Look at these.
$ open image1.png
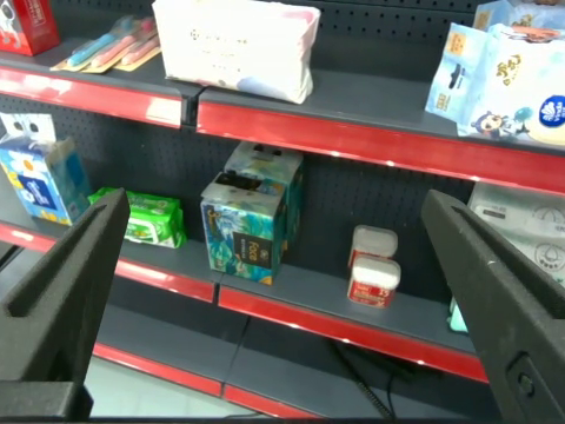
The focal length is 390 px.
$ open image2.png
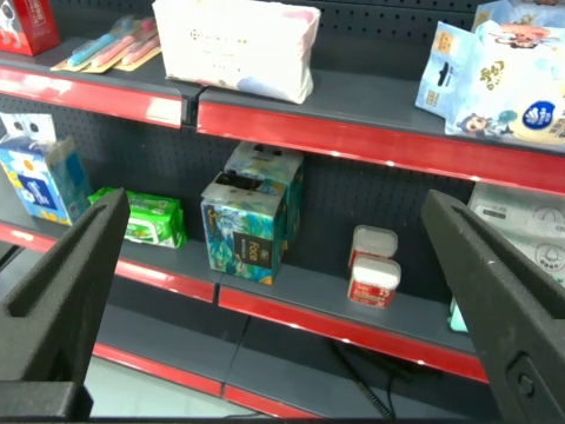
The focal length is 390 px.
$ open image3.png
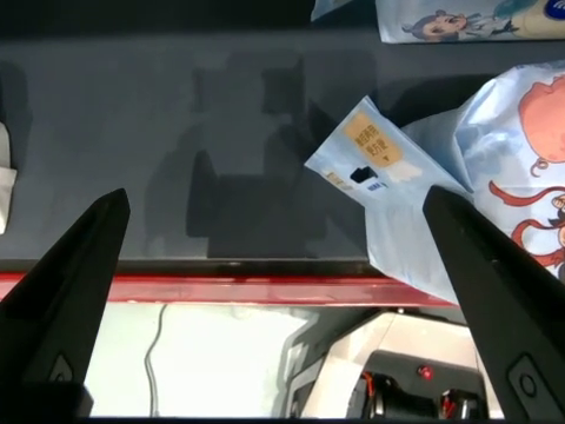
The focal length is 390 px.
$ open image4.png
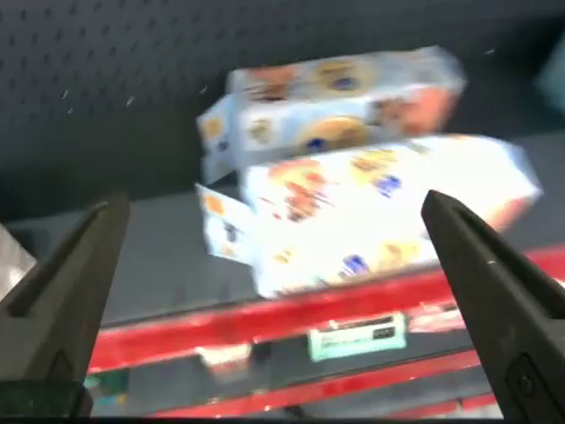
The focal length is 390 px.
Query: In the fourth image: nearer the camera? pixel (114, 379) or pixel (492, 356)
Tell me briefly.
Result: Going with pixel (492, 356).
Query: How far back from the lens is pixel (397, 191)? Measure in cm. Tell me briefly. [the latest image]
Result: I'd say 28.1 cm.
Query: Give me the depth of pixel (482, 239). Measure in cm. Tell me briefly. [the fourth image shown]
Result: Somewhere near 10.6 cm.
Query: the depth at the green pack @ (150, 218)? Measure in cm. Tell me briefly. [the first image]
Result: It's 73.3 cm away.
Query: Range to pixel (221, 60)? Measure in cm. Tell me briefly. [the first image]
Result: Pixel (221, 60) sits about 47.4 cm away.
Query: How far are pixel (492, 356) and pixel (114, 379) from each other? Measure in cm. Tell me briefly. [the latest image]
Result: The distance is about 63.7 cm.
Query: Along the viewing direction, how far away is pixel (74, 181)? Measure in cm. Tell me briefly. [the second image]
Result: The depth is 77.3 cm.
